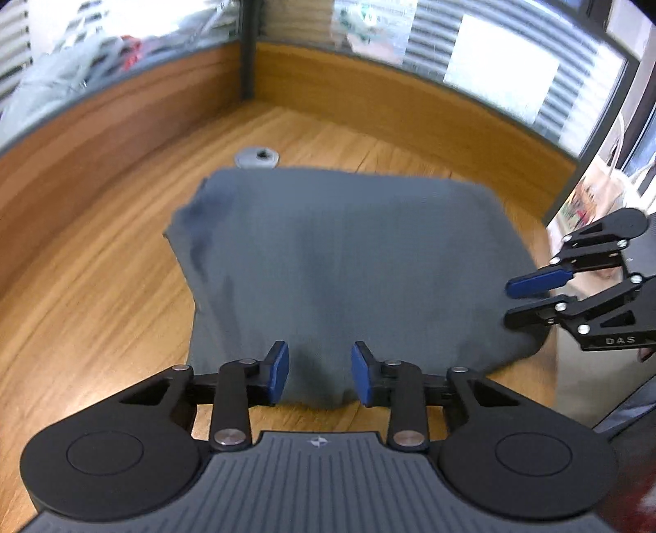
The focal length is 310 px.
In this image, the depth of the wood-grain corner desk at (102, 265) is roughly 25.2 cm.
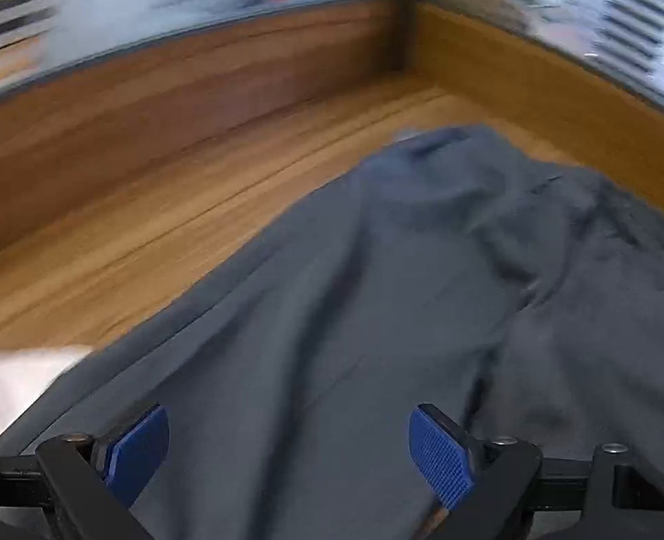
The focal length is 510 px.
In this image, the depth of the dark grey garment at (413, 297) is roughly 38.1 cm.
